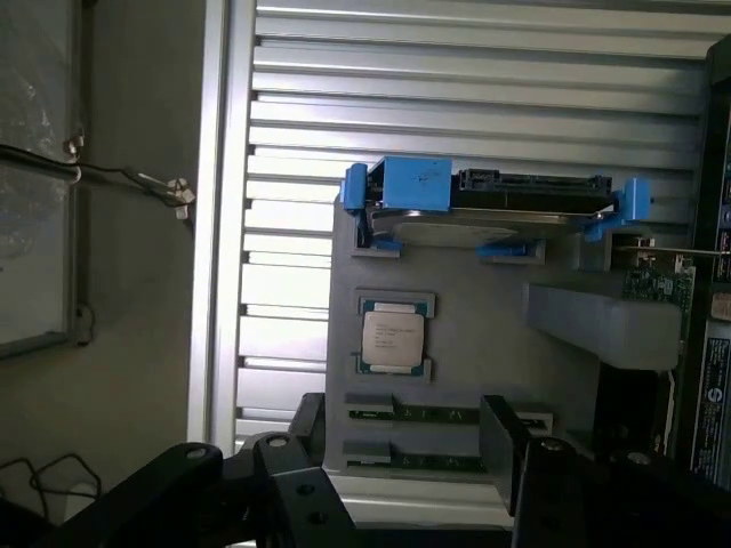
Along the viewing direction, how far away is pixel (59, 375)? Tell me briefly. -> It's about 119.1 centimetres away.
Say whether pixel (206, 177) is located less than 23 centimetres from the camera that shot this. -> no
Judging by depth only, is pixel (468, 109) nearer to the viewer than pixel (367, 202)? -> no
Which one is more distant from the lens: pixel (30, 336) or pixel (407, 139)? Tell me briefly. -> Pixel (30, 336), it's more distant.
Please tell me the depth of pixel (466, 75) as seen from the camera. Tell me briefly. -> 32.8 centimetres.
